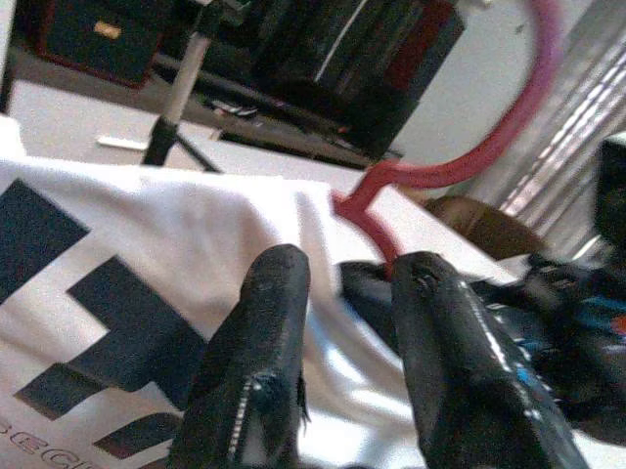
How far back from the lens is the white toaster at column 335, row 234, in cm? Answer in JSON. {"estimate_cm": null}
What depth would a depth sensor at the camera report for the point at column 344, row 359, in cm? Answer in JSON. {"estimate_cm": 13.0}
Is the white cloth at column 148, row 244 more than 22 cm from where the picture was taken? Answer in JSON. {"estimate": false}
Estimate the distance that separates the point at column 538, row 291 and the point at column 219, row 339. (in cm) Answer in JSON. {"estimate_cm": 15.5}
